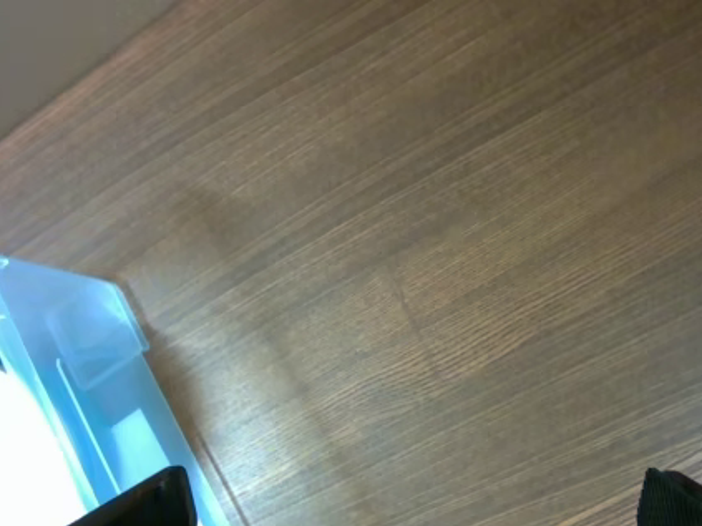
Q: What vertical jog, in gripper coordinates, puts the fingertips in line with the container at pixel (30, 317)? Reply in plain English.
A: The gripper's vertical error to the container at pixel (30, 317), expressed in its own frame, is 7.7cm down.
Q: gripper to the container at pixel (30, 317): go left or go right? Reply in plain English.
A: To line up with the container at pixel (30, 317), the gripper must shift left.
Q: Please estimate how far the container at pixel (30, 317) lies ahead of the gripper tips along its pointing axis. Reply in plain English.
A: The axial distance from the jaws to the container at pixel (30, 317) is 22.1cm.
